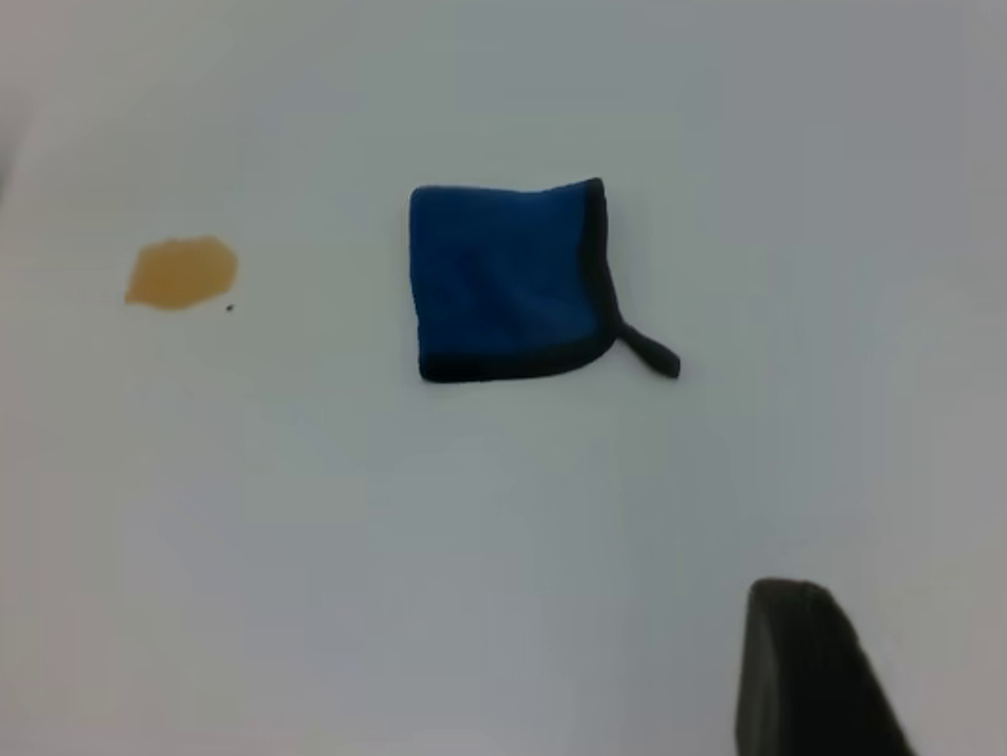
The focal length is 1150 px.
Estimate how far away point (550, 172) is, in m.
0.643
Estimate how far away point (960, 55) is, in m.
0.672
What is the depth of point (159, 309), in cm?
60.9
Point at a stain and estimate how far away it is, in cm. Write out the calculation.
Position in the image: (180, 271)
Opposite edges: (133, 273), (235, 273)
Apparent size = 235 - 133 = 102 px
Actual size ≈ 5.6 cm
Distance from the camera = focal length · actual size / apparent size = 1150 · 5.6 / 102 = 63.1 cm
